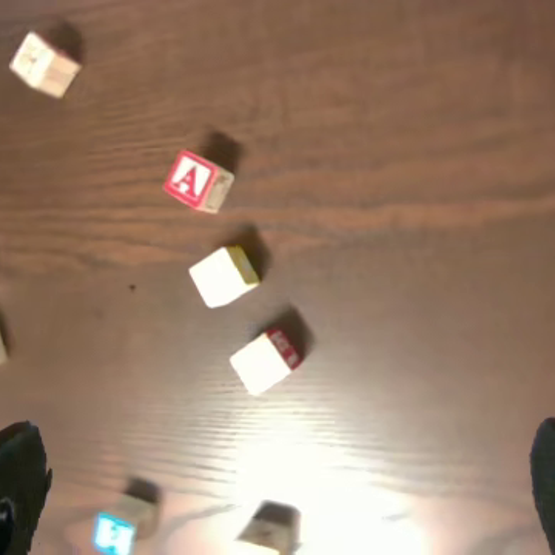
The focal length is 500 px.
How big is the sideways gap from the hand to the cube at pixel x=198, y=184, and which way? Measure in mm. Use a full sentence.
Taken left-right from the claw, the cube at pixel x=198, y=184 is located 56 millimeters left.
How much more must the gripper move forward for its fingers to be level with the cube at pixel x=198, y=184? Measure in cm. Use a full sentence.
The approach depth from the fingertips to the cube at pixel x=198, y=184 is about 25.0 centimeters.
